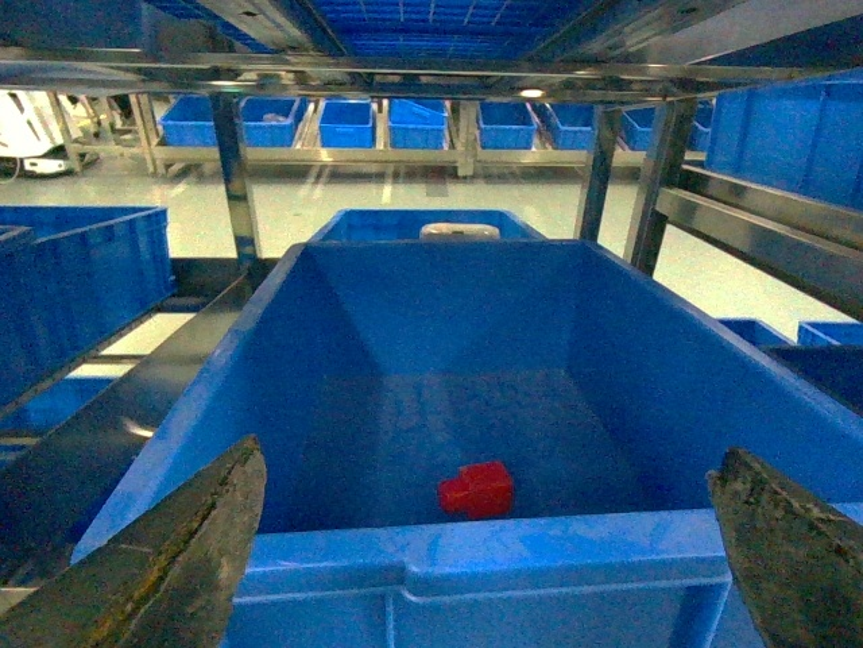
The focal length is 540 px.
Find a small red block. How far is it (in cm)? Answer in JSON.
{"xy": [478, 493], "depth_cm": 43.1}
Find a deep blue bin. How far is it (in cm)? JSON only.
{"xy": [382, 365], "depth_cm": 67.1}
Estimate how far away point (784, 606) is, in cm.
8.1
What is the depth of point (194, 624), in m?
0.076
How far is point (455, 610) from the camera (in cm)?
20.1
